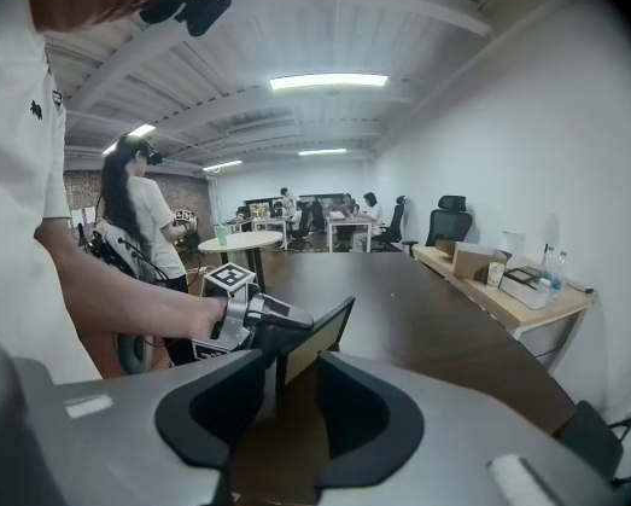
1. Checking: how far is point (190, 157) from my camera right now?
326.0 centimetres
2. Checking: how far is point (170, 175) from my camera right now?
319.6 centimetres
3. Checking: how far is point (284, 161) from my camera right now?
413.3 centimetres
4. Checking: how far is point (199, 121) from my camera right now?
202.3 centimetres
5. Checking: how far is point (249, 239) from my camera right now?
161.6 centimetres
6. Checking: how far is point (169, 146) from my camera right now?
263.3 centimetres
